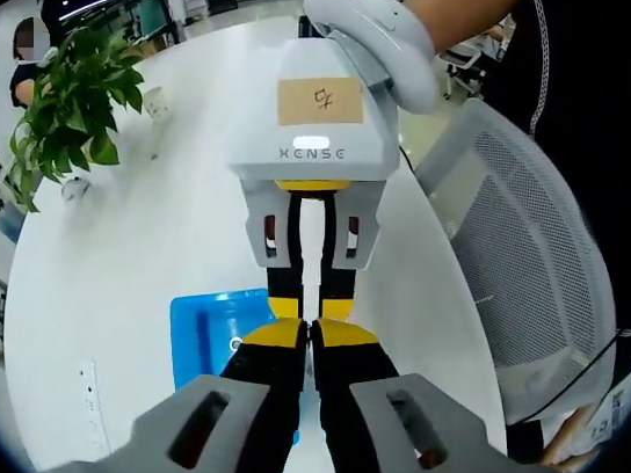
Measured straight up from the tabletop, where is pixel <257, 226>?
Pixel <257, 226> is 16.5 cm above the tabletop.
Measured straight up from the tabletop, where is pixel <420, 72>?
Relative to the tabletop, the height of pixel <420, 72> is 26.0 cm.
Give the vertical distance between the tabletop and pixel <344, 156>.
Pixel <344, 156> is 24.0 cm above the tabletop.
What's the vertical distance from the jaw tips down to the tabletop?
The tool tip's height over the tabletop is 16.2 cm.
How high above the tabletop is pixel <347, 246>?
Pixel <347, 246> is 15.4 cm above the tabletop.
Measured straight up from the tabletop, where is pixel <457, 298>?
Pixel <457, 298> is 0.0 cm above the tabletop.
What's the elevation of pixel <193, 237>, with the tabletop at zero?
Measured up from the tabletop, pixel <193, 237> is at 0.0 cm.
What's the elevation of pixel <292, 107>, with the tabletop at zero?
Measured up from the tabletop, pixel <292, 107> is at 25.1 cm.
